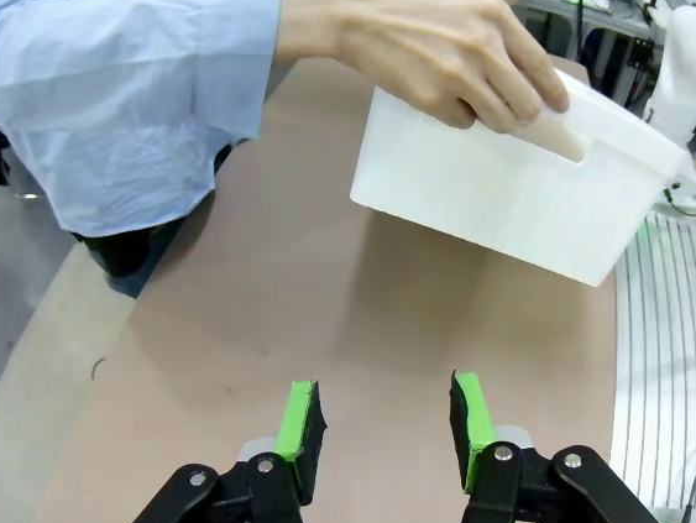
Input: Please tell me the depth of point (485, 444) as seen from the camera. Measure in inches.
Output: I'd say 4.0in.
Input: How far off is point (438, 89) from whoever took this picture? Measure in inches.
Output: About 9.3in from the camera.
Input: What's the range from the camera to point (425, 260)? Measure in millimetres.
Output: Its depth is about 566mm.
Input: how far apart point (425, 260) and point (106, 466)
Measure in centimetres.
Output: Approximately 46.2cm.
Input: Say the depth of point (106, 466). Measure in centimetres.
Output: About 41.5cm.
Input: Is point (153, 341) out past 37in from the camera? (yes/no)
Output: No
